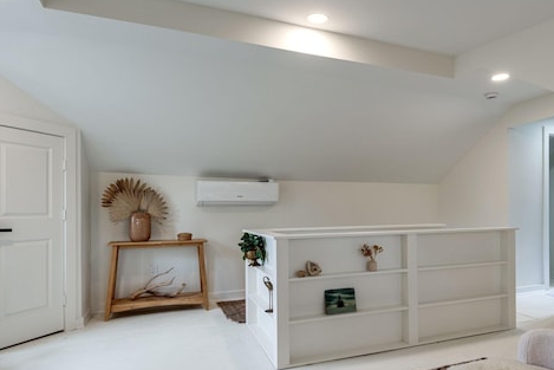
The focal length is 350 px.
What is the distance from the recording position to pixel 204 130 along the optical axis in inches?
147

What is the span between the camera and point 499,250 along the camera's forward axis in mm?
3079

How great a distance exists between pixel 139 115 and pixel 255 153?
127 centimetres

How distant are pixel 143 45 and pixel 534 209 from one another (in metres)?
4.77

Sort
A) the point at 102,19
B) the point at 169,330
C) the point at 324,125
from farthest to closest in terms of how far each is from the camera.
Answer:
the point at 324,125, the point at 169,330, the point at 102,19

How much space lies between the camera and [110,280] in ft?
12.0

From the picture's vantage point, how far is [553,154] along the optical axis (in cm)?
518

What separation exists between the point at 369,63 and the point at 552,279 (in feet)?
15.7

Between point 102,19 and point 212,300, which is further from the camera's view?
point 212,300

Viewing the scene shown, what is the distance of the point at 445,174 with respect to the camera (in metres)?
5.08

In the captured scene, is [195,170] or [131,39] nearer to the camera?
[131,39]

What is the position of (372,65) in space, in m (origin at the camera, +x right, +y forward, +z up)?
(0.81, 2.94, 0.99)

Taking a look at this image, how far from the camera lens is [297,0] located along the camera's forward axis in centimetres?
238

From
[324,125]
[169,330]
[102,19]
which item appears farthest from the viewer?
[324,125]

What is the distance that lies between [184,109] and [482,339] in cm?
336

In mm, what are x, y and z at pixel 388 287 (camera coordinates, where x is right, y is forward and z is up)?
(913, 2742, -843)

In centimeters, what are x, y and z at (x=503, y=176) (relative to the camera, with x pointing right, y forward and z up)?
(286, 420, 10)

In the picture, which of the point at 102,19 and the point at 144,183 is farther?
the point at 144,183

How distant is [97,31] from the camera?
2.56 m

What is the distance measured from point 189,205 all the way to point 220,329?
163cm

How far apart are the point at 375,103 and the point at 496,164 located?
6.51 feet

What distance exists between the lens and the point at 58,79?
305cm

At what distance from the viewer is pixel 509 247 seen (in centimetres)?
302
